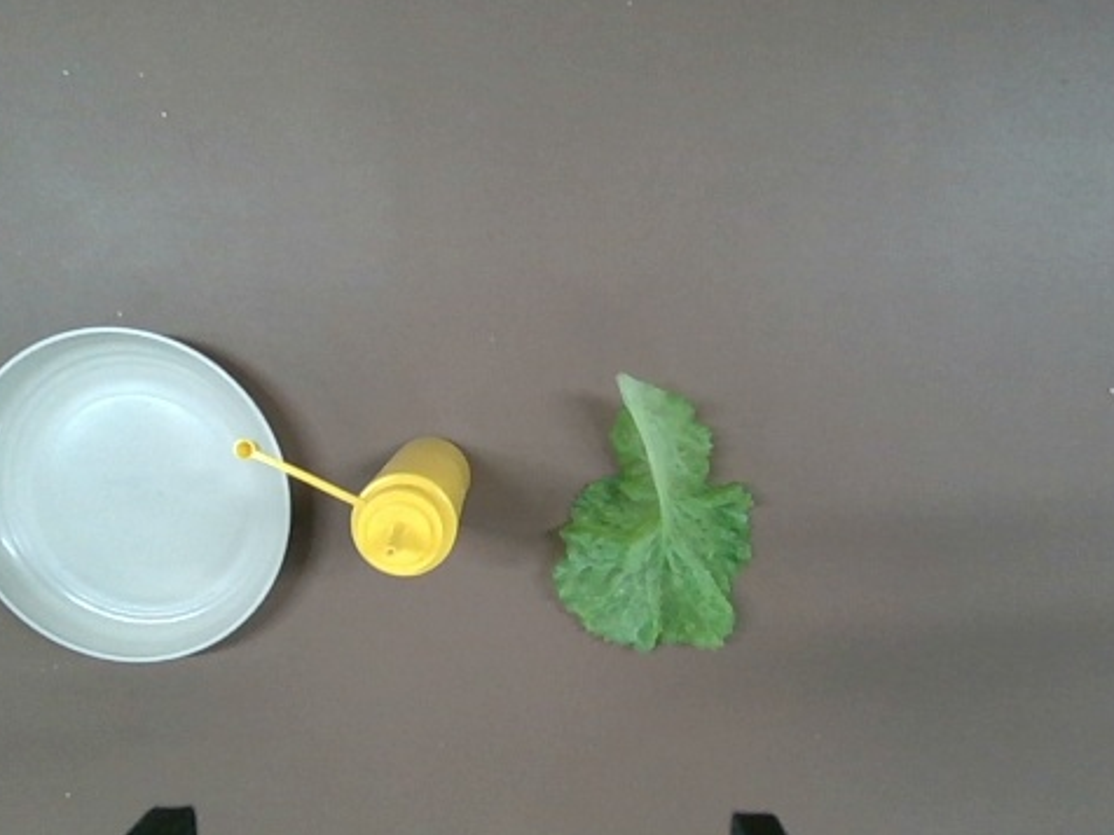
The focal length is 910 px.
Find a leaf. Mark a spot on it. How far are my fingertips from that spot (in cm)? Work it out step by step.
Where the fingertips would meet: pixel (472, 834), depth ~ 16.4 cm
Leaf: pixel (654, 536), depth ~ 52.3 cm
Ahead = object depth - fingertip depth = 52.3 - 16.4 = 35.9 cm
Right of the fingertips ~ 8.1 cm
Down from the fingertips ~ -4.1 cm
Straight-line distance = sqrt(ahead**2 + right**2 + down**2) = sqrt(35.9**2 + 8.1**2 + (-4.1)**2) = 37.0 cm
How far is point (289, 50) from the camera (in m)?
0.500
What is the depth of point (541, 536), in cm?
54.9
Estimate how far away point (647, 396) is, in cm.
48.8
